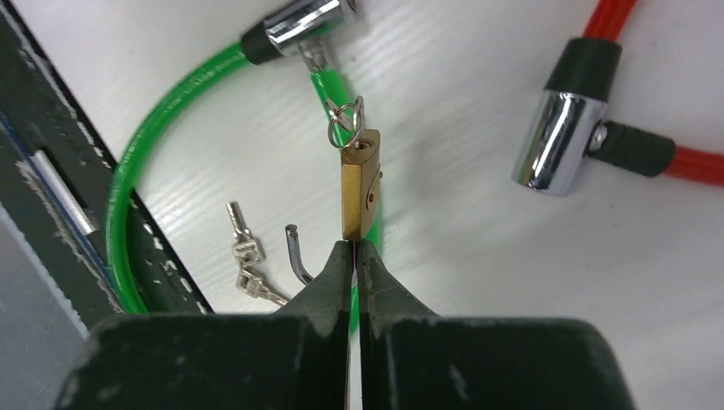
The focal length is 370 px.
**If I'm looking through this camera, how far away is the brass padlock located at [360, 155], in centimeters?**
Somewhere near 12.5 centimeters.

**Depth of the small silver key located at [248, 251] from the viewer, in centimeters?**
I'd estimate 22.5 centimeters.

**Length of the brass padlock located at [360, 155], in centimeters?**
It comes to about 3.7 centimeters.

